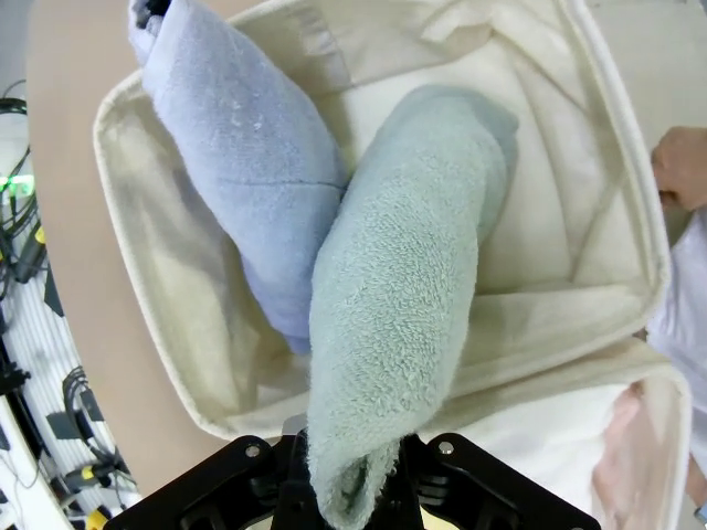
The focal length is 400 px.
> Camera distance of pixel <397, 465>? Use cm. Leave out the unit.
8.8
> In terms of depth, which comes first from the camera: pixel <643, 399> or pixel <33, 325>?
pixel <643, 399>
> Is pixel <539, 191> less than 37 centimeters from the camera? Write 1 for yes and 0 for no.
1
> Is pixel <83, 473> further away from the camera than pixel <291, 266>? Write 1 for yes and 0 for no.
1
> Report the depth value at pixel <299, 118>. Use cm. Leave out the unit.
19.2
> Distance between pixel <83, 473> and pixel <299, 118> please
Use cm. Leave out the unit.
84.5
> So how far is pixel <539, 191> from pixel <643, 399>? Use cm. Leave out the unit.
16.5
